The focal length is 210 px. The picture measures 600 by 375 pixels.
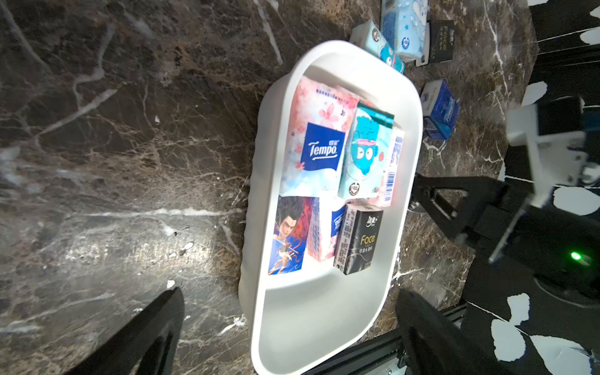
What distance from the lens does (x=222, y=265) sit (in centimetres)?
19.0

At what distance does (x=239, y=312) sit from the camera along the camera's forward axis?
20.9 centimetres

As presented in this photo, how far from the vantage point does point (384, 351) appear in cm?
40.9

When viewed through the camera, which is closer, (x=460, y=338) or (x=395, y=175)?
(x=460, y=338)

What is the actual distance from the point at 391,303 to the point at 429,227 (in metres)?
0.157

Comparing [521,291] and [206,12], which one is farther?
[521,291]

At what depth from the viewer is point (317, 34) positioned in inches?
7.74

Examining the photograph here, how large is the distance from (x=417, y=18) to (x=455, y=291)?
0.671 metres

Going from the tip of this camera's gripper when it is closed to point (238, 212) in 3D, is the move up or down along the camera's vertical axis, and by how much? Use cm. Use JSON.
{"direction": "up", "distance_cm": 2.5}

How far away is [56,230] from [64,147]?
4.7 cm

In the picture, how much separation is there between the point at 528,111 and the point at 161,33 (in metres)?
0.301

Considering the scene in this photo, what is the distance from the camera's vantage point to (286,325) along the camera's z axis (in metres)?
0.204

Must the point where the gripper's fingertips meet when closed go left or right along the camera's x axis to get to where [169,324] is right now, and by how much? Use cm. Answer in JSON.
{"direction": "left", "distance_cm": 5.1}

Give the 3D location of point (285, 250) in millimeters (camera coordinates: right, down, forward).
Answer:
(-8, 55, 182)

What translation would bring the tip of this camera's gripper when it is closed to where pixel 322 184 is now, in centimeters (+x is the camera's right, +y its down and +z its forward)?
(2.0, -4.9, 5.9)

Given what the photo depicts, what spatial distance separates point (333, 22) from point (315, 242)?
0.653ft

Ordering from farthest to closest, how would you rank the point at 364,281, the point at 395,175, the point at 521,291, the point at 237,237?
the point at 521,291, the point at 364,281, the point at 395,175, the point at 237,237

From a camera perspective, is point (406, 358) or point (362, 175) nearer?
point (362, 175)

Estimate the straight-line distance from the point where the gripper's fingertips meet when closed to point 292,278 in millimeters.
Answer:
148

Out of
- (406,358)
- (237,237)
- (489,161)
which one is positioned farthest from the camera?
(489,161)

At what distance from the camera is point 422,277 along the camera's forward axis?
444 millimetres

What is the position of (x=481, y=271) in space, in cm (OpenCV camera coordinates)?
(59.2, 26.7, 66.7)

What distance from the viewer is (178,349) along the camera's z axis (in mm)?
183

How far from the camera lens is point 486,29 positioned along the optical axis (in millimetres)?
383

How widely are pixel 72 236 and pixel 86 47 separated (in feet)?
0.346

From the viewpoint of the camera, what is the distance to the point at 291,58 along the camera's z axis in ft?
0.613

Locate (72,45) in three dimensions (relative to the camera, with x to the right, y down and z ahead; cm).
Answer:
(-12.2, -7.0, 11.5)
